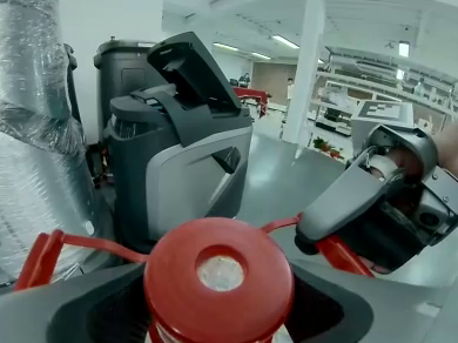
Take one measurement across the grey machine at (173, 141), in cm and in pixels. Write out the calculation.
Actual size ≈ 49.9 cm
Endpoints: (110, 148), (250, 133)
Apparent size = √((250 - 110)² + (148 - 133)²) = 141 px
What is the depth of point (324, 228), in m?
0.114
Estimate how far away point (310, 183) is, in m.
1.683
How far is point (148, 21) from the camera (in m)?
1.399
